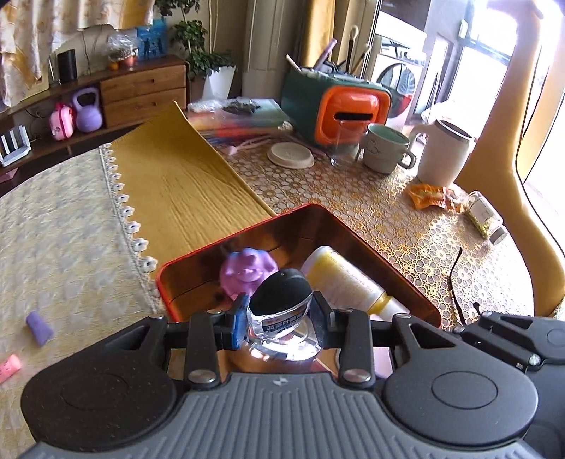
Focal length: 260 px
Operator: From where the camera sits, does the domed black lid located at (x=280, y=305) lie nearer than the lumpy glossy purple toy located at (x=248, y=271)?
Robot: Yes
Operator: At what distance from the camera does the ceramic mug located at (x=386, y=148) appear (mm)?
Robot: ~429 millimeters
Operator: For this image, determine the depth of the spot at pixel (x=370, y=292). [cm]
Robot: ~22 centimeters
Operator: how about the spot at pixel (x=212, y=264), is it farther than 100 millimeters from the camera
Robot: Yes
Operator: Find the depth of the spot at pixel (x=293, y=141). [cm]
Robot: ~50 centimeters
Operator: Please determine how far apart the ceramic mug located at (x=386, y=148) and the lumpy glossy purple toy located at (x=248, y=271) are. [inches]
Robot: ~14 inches
